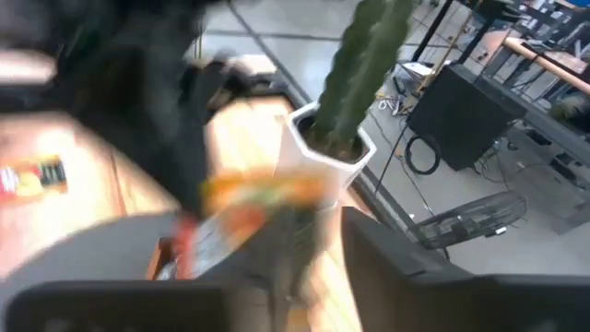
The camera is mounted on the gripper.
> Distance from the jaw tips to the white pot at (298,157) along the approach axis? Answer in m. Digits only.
0.301
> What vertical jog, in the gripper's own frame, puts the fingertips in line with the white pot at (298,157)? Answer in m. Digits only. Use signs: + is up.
-0.077
